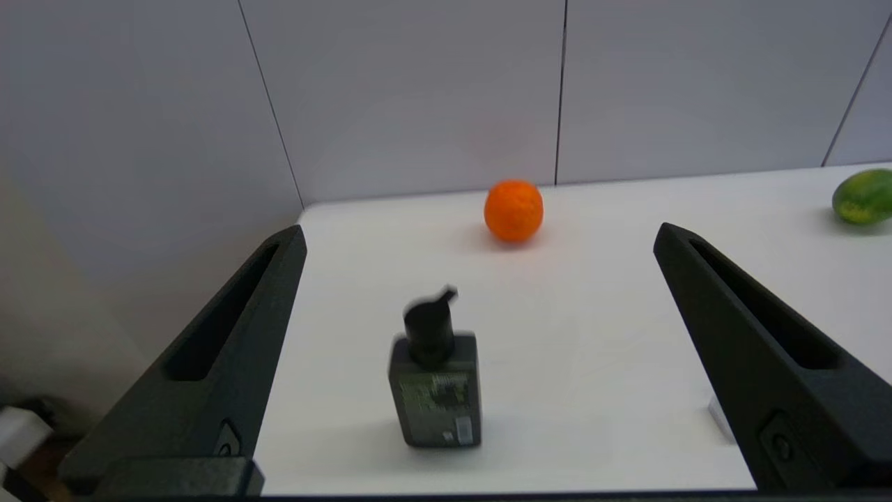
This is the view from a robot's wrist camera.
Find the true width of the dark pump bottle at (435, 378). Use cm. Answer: ~6.1 centimeters.
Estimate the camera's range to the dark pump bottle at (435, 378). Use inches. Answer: ~12.3 inches.
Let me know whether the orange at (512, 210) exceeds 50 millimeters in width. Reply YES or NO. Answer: YES.
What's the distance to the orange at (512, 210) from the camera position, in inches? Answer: ~21.4 inches.
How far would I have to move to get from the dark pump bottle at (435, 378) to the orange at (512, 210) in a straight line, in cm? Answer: ~28.5 centimeters.
